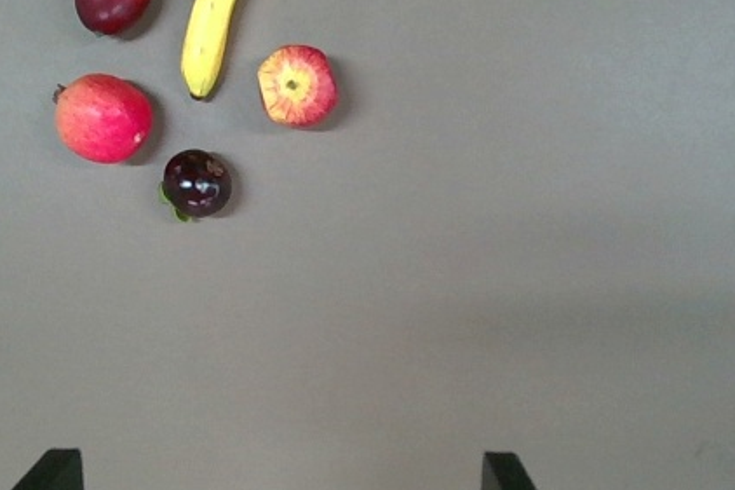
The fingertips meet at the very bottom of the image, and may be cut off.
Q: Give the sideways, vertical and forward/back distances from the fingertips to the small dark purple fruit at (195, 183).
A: 10.1 centimeters to the left, 6.5 centimeters up and 42.4 centimeters forward
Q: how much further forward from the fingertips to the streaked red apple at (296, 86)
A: 40.5 centimeters
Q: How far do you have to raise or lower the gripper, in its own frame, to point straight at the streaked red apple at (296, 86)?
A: 14.6 centimeters up
